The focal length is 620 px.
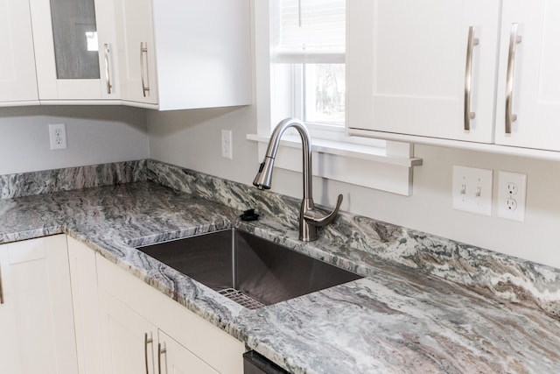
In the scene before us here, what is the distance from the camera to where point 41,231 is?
2135mm

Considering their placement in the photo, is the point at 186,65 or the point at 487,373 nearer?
the point at 487,373

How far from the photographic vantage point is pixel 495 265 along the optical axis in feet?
4.76

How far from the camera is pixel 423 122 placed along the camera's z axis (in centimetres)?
123

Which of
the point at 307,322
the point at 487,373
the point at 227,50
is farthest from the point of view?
the point at 227,50

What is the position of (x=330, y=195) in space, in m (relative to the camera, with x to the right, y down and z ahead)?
(0.16, 0.03, 1.94)

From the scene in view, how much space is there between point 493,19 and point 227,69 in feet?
3.97

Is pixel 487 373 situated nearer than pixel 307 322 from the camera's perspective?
Yes

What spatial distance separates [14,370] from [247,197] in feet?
3.37

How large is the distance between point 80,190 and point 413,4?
195cm

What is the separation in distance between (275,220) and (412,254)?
61 cm

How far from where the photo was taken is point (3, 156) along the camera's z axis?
8.49 feet

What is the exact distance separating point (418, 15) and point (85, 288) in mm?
1501

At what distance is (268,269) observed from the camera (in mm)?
2025

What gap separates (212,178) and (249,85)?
45 centimetres

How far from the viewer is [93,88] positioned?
2369 mm

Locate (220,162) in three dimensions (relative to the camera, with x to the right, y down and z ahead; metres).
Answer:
(-0.24, -0.10, 2.45)

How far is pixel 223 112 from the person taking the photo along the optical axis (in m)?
2.38

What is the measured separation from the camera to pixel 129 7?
2.13 metres

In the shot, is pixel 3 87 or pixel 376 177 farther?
pixel 3 87

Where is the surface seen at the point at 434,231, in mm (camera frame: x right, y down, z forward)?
(404, 117, 1616)

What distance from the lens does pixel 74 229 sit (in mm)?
2117

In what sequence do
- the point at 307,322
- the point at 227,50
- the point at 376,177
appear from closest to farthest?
the point at 307,322
the point at 376,177
the point at 227,50
